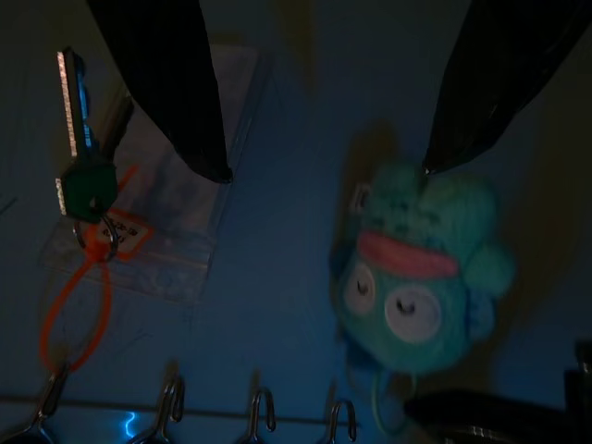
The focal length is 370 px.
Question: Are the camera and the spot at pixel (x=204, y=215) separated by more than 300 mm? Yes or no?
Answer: No

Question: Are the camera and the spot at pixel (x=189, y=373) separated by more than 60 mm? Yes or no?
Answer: Yes

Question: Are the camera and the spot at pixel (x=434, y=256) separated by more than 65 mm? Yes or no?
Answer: Yes

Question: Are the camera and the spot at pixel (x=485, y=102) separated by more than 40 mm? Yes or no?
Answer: Yes

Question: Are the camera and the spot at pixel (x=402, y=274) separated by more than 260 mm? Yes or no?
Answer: No

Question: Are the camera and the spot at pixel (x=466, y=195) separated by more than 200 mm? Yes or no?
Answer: No

